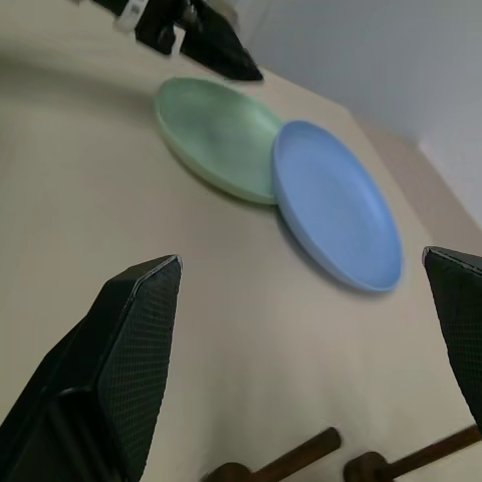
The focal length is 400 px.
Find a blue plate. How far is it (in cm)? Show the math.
Position in the image: (335, 210)
Endpoints: (282, 130), (388, 289)
Apparent span = sqrt((388 - 282)^2 + (289 - 130)^2) = 191 px
Physical span: about 19.1 cm
Distance = focal length * physical span / apparent span = 400 * 19.1 / 191 = 40.0 cm
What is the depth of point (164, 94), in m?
0.386
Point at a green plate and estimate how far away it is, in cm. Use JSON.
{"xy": [219, 130], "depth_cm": 42.0}
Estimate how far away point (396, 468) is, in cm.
22.8
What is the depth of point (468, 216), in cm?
71.7
